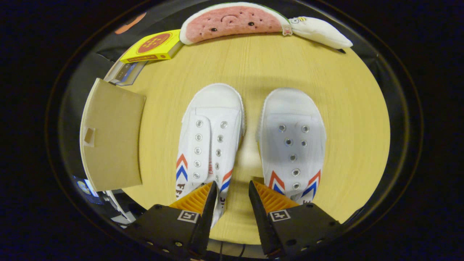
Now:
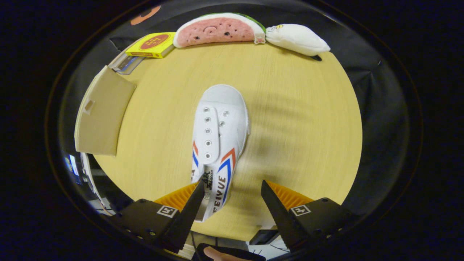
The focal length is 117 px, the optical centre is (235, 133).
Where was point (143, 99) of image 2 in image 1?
[159, 114]
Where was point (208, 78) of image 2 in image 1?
[251, 77]
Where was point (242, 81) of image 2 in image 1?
[296, 82]
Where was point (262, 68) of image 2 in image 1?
[307, 64]
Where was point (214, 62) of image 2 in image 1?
[248, 57]
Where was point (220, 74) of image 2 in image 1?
[265, 72]
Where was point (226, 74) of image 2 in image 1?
[272, 72]
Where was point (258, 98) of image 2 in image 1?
[320, 103]
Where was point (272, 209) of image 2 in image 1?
on the gripper
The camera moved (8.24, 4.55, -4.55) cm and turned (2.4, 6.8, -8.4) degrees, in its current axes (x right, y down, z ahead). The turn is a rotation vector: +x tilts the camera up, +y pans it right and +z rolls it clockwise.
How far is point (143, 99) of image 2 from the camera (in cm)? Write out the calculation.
Same point in image 1: (159, 114)
Lens distortion: too large to triangulate
Depth ~ 23.9 cm
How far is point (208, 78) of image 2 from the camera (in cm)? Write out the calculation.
Same point in image 1: (251, 77)
Lens distortion: too large to triangulate
Depth ~ 23.3 cm
